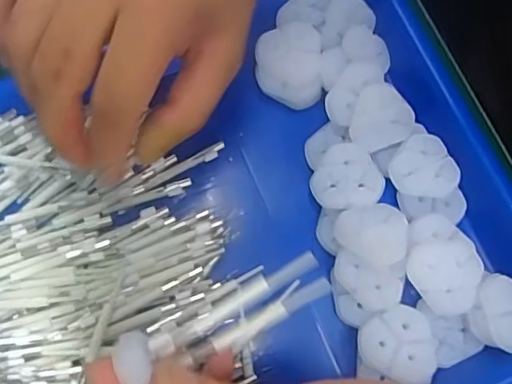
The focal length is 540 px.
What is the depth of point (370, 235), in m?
0.278
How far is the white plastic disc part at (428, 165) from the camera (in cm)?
30.0
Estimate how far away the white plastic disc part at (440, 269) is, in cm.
27.6
